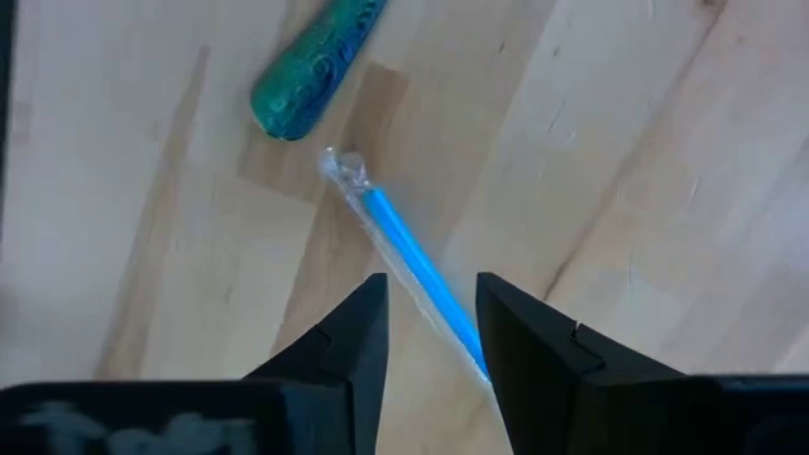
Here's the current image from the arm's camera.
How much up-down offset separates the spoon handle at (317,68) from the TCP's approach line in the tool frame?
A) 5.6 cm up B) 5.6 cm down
A) 5.6 cm up
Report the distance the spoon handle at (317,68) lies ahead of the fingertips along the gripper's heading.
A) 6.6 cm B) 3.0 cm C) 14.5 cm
B) 3.0 cm
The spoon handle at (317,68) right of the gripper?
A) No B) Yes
A) No
